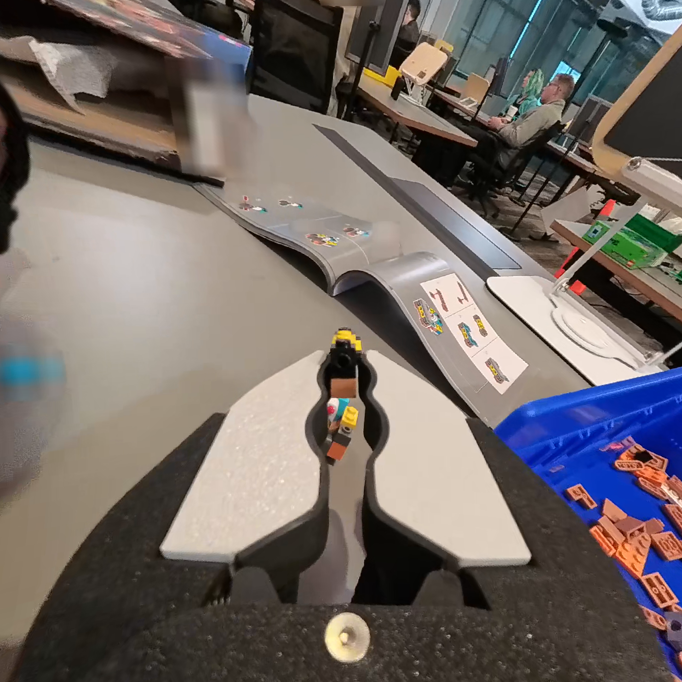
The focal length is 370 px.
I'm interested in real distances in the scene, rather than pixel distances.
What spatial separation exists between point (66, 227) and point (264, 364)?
0.559 ft

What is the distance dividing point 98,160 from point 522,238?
4176 millimetres

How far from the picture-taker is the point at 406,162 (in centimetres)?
77.7

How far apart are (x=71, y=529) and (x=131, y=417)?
5.5 cm

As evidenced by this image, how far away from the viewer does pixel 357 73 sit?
1929 mm

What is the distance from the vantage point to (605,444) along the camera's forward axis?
21.4 centimetres

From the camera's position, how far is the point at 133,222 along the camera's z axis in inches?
11.86

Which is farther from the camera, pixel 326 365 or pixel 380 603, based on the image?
pixel 380 603

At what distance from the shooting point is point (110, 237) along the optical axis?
0.277 metres

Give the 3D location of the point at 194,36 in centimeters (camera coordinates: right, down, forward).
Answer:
(-17.7, -36.5, 50.0)

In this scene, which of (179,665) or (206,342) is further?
(206,342)

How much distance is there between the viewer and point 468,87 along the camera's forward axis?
4440mm

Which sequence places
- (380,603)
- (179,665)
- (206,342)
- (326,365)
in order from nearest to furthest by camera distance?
(179,665), (326,365), (380,603), (206,342)

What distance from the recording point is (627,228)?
167.8 centimetres

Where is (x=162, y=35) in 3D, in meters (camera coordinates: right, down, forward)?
(-0.188, -0.317, 0.435)

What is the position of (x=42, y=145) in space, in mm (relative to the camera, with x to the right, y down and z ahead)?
(-252, -161, 339)

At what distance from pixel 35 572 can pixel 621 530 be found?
0.299 m

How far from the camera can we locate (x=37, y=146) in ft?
1.096

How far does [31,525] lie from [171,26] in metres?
0.564

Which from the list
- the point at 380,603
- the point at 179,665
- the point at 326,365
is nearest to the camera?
the point at 179,665

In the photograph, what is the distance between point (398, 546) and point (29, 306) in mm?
236

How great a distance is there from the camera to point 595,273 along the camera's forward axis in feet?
5.105
